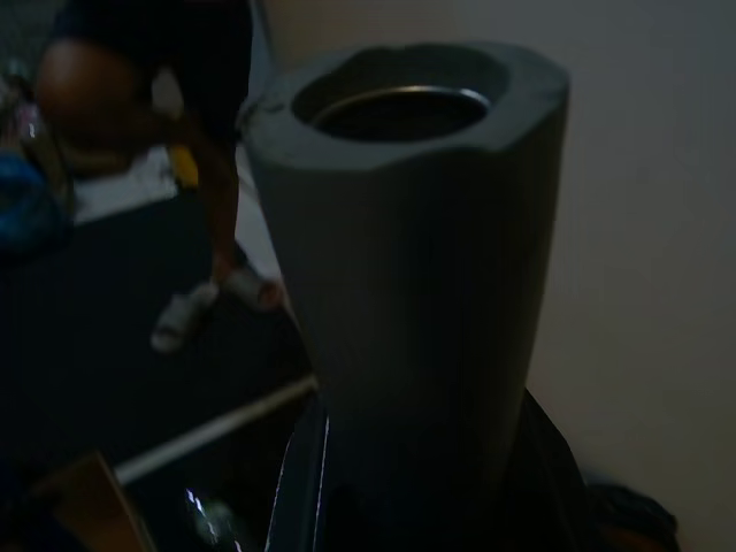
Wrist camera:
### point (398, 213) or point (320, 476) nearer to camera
Point (398, 213).

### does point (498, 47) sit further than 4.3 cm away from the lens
Yes.

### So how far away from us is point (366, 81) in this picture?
6.0 cm.

